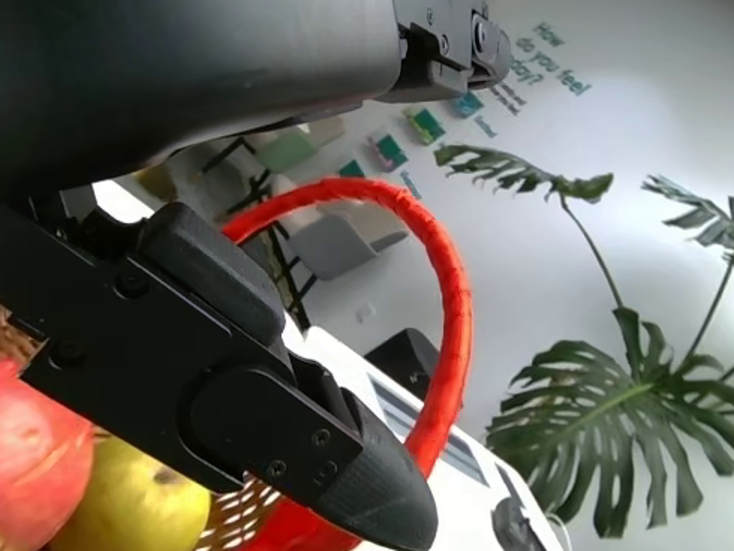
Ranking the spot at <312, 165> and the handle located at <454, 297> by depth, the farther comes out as the spot at <312, 165>.
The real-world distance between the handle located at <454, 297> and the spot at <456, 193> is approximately 3.23m.
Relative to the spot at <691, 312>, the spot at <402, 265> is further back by 0.84m.
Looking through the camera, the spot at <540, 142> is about 3.22m away.
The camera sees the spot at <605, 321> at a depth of 2.65m.
